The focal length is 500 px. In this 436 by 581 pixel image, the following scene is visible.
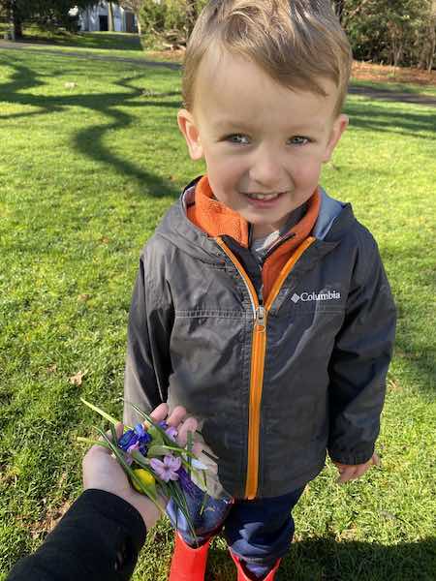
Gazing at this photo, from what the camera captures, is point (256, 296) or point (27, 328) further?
point (27, 328)

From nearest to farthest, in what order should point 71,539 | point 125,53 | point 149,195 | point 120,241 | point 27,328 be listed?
point 71,539 < point 27,328 < point 120,241 < point 149,195 < point 125,53

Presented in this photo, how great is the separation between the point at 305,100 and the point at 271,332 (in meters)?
0.64

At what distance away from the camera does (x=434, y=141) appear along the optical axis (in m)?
8.96

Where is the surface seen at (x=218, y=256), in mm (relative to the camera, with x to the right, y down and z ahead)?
(1, -97, 1407)

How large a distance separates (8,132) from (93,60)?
10826 mm

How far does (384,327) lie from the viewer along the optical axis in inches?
60.6

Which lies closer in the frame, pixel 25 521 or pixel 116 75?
pixel 25 521

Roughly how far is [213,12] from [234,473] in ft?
4.41

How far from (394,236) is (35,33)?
29873mm

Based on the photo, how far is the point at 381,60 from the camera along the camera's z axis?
21969 millimetres

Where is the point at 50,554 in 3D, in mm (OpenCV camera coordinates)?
(-347, 549, 1035)

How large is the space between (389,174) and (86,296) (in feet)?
16.2

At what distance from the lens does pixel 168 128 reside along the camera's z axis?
8.53m

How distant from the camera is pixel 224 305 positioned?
1448mm

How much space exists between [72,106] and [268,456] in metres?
9.39

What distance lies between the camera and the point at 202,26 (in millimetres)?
1250

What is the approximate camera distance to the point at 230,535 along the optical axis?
6.18 feet

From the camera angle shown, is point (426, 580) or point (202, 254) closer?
point (202, 254)

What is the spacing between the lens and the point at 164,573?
209cm

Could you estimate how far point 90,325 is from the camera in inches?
134

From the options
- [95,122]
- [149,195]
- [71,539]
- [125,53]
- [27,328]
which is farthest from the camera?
[125,53]

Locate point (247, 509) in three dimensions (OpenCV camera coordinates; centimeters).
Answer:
(11, 78, 178)
